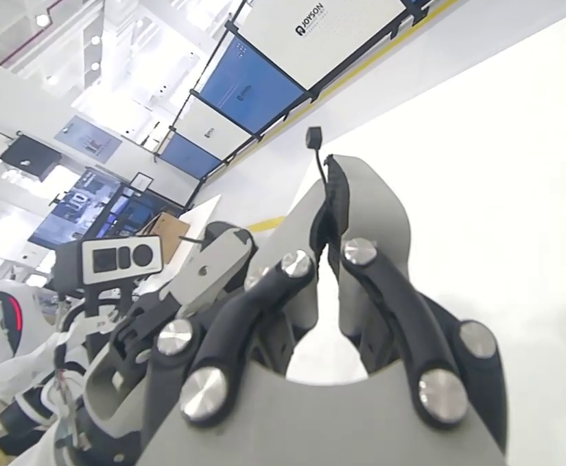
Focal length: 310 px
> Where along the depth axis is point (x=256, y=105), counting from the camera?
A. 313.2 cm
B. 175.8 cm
A
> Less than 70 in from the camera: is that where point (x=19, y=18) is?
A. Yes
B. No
B
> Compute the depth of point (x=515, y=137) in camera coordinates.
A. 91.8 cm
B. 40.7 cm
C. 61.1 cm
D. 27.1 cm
D
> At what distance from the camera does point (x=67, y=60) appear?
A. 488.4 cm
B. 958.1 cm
A
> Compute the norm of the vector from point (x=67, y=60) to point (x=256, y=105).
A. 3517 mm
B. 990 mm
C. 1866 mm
A
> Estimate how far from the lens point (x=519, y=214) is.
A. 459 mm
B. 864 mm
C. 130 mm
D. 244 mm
D
